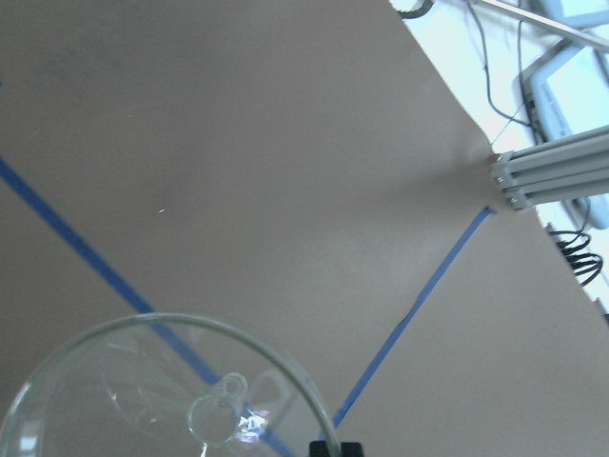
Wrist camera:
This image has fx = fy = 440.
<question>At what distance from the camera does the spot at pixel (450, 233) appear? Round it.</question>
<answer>50 centimetres</answer>
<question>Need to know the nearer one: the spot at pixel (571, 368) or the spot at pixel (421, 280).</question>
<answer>the spot at pixel (421, 280)</answer>
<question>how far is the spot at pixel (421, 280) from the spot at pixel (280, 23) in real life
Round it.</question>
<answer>30 centimetres</answer>
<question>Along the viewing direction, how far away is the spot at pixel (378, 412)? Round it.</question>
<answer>44 centimetres</answer>
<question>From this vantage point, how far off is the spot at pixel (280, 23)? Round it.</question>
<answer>43 centimetres</answer>
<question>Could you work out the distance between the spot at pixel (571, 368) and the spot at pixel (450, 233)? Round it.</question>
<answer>26 centimetres</answer>
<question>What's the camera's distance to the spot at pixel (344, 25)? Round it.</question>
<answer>46 centimetres</answer>
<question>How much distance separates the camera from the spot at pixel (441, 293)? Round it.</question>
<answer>48 centimetres</answer>
